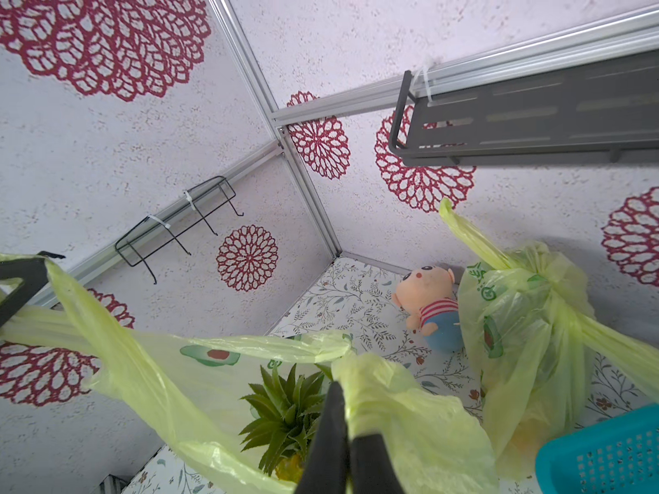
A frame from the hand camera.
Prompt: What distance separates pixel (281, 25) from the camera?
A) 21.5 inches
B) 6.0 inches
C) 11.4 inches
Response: A

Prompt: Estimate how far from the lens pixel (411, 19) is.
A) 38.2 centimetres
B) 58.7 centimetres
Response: A

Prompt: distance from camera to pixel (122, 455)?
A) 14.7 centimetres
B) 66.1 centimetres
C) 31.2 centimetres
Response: B

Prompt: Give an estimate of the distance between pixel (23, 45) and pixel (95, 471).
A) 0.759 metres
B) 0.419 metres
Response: A

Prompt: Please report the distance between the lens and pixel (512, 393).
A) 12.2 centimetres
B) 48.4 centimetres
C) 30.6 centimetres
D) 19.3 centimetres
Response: C

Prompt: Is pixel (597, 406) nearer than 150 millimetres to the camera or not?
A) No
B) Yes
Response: A

